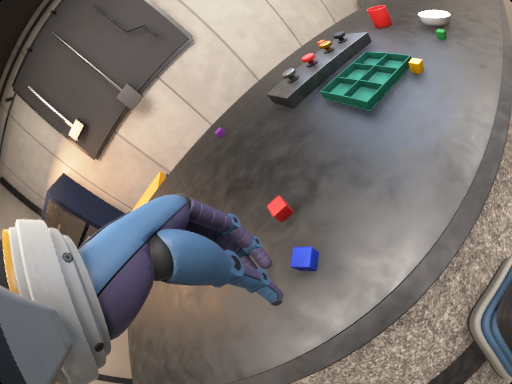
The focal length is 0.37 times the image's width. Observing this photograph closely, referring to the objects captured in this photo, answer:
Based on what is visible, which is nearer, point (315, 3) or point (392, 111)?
point (392, 111)

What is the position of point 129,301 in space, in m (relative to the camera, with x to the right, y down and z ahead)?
(-0.046, 0.040, 0.051)

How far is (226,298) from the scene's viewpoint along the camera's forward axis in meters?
0.30

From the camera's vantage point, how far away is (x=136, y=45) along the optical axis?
96.8 centimetres

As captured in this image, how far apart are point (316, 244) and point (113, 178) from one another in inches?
75.97

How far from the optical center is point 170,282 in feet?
0.26

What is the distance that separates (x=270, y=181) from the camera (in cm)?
39.0

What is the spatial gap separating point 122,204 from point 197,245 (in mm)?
2084

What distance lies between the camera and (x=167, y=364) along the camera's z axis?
278 mm

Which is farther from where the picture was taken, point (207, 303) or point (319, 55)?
point (319, 55)

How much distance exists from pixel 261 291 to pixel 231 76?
171.4 cm

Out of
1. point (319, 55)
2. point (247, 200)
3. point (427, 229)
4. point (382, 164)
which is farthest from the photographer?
point (319, 55)

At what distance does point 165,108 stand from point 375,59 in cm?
154.1

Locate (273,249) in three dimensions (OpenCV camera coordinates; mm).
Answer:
(28, 92, 298)

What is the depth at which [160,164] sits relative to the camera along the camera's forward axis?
5.360 ft

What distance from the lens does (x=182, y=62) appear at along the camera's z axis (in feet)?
4.07

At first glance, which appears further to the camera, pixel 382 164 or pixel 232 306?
pixel 232 306

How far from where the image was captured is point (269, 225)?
331 mm

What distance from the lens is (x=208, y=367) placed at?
23.0cm

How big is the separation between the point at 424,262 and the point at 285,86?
0.55 metres

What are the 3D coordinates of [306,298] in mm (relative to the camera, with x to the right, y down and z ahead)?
(67, 140, 220)

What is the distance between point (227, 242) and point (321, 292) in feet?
0.46

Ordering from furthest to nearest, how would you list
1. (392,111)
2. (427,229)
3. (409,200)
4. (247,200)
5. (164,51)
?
(164,51) → (247,200) → (392,111) → (409,200) → (427,229)
